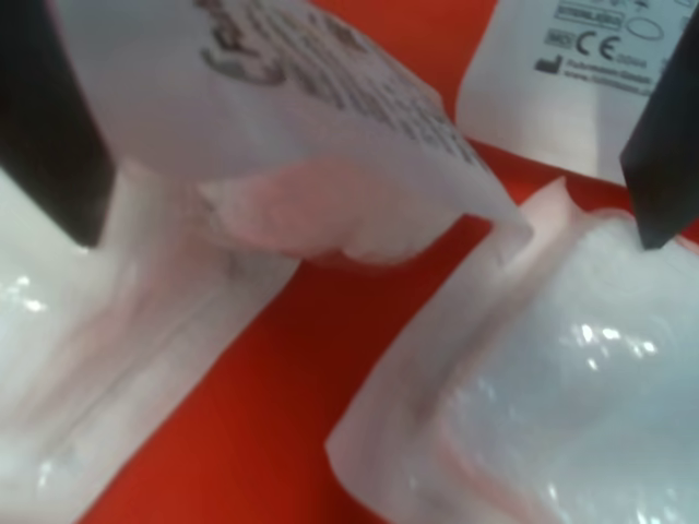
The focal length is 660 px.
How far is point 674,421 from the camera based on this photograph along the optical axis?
0.290ft

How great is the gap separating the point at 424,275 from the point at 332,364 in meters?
0.025

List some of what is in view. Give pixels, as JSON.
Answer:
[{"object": "tilted printed bandage", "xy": [294, 108]}]

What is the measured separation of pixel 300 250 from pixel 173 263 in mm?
24

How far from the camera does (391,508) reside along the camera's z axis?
105 millimetres

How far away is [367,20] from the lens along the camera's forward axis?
0.551 ft

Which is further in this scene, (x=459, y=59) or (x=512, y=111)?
(x=459, y=59)

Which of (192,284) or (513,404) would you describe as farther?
(192,284)

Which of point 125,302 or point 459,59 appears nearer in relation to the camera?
point 125,302

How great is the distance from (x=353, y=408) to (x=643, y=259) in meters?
0.052

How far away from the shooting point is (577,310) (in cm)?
9.8

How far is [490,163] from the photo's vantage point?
137 millimetres

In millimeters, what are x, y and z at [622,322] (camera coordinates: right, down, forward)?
(39, 10, 96)

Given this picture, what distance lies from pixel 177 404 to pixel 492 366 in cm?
5.3

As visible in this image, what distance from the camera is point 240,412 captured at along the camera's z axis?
0.114 metres

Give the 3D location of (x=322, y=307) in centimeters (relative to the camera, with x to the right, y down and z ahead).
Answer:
(-0.5, 1.0, 12.5)

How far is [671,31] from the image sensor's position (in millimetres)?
126

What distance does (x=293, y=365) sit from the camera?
0.119 m
